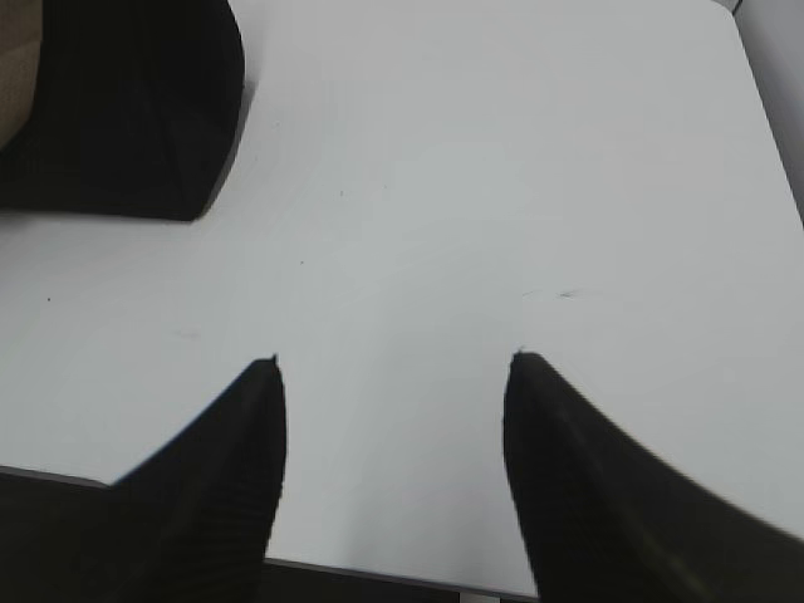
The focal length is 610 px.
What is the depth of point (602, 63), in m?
0.51
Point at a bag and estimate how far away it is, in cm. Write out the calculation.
Location: (127, 113)
Endpoints: (33, 100), (239, 113)
Size in the image = sqrt((239 - 33)^2 + (113 - 100)^2) = 206 px
Actual size ≈ 12.6 cm
Distance = focal length * actual size / size in the image = 610 * 12.6 / 206 = 37.3 cm
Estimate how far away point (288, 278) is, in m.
0.39
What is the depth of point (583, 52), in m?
0.52
